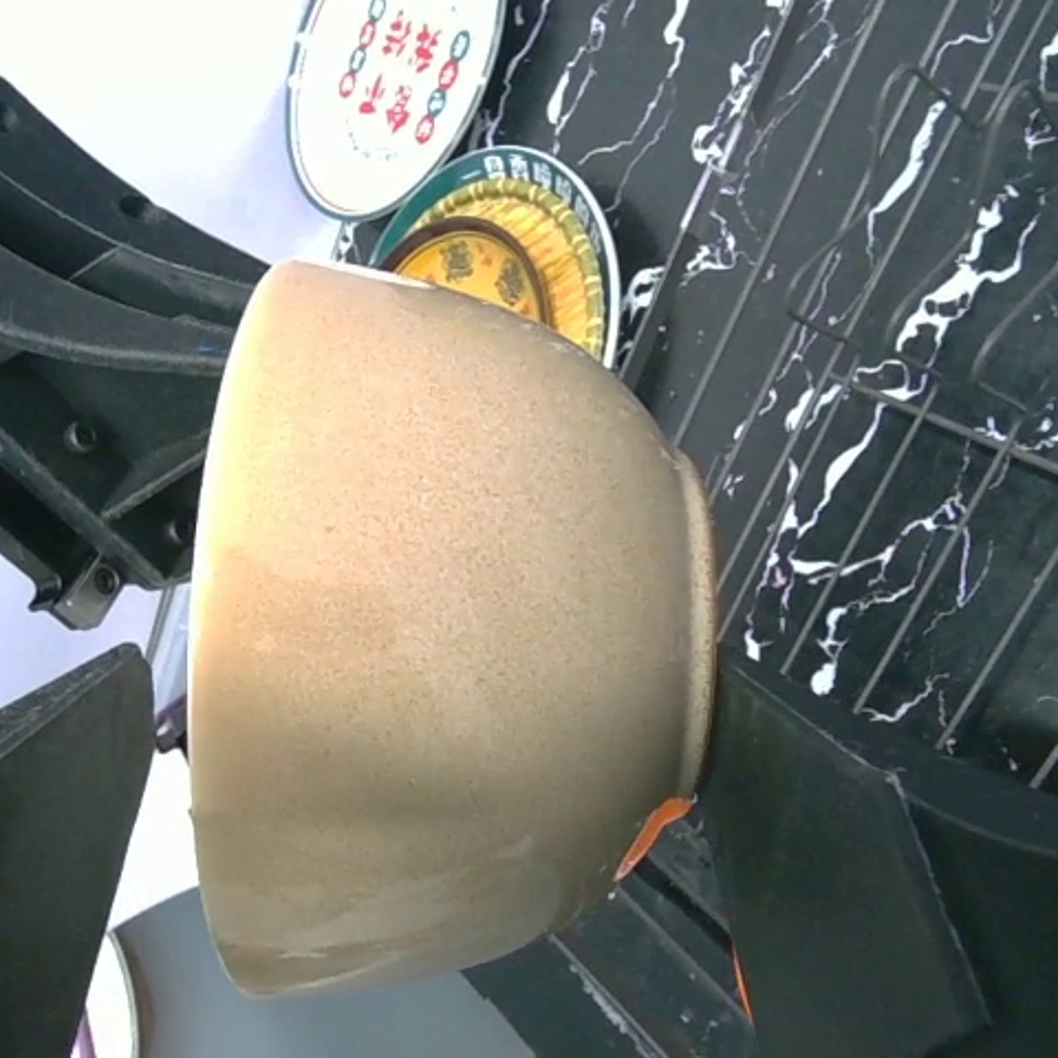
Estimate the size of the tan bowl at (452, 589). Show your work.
True size ≈ 8.9 cm
Edges: (451, 294), (451, 968)
Size in pixels = 968 - 294 = 674 px
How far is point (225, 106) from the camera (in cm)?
63.1
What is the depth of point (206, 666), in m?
0.10
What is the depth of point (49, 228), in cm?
19.0
